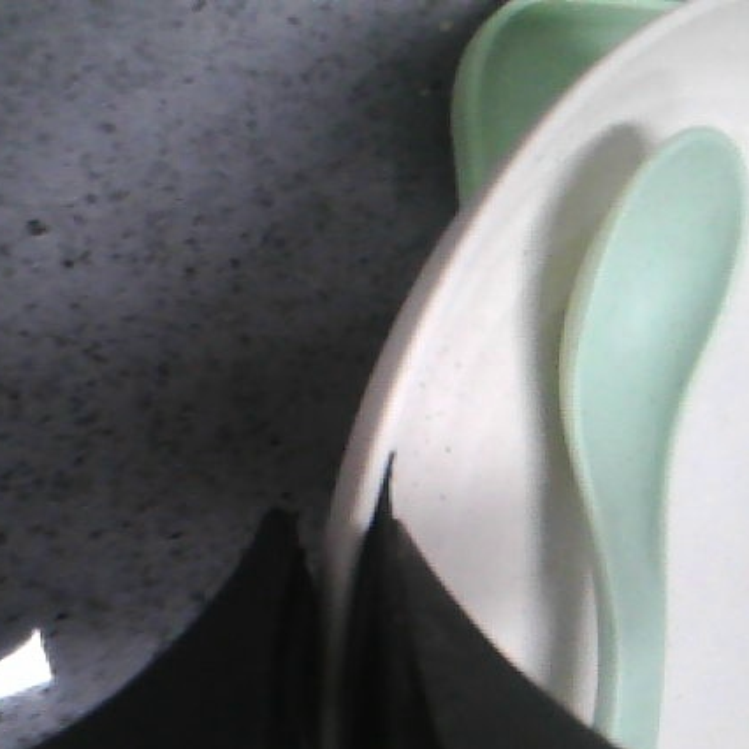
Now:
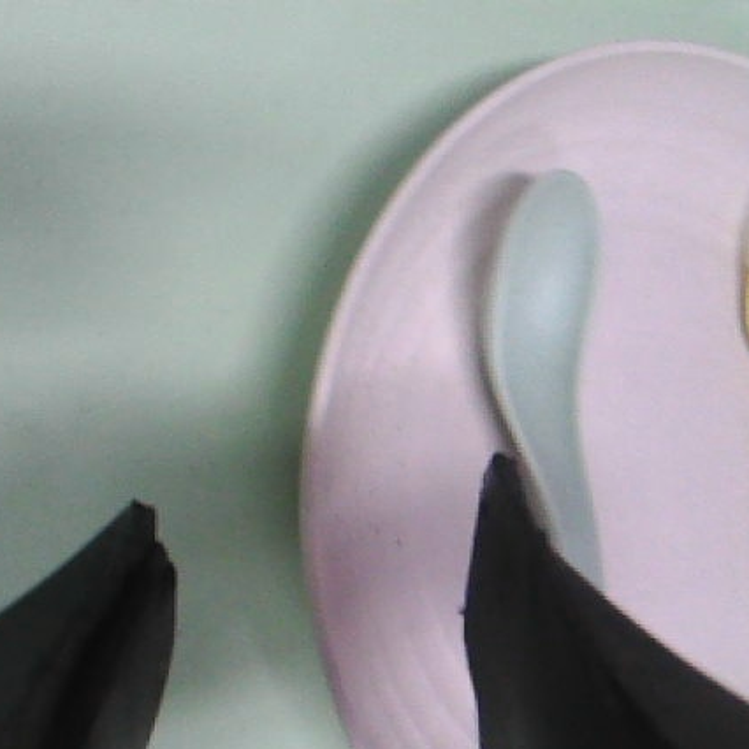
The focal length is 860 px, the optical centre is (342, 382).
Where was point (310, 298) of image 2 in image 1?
hidden
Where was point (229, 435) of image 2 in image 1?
hidden
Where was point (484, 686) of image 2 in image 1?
on the gripper
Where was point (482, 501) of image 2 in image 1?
on the gripper
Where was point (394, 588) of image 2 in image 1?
out of view
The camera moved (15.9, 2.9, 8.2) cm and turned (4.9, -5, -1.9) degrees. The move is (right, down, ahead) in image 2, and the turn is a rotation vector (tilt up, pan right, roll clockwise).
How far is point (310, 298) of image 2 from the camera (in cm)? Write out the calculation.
In image 1: hidden, so can't triangulate
Depth by eye: about 18.2 cm
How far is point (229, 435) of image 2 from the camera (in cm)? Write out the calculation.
In image 1: hidden, so can't triangulate
Depth by eye: about 17.2 cm
